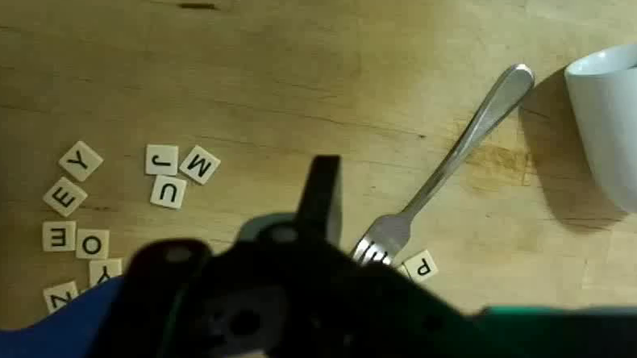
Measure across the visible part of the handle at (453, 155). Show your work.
Physical size: about 13.2 cm
Opposite edges: (402, 216), (528, 67)
Size in the image = sqrt((528 - 402)^2 + (216 - 67)^2) = 195 px
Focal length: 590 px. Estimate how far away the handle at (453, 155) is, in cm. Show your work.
Distance = focal length * physical size / size in the image = 590 * 13.2 / 195 = 39.9 cm
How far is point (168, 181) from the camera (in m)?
0.37
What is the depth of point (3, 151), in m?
0.36
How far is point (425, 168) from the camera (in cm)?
40.2
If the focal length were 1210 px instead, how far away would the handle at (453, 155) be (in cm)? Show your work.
Distance = focal length * physical size / size in the image = 1210 * 13.2 / 195 = 81.9 cm
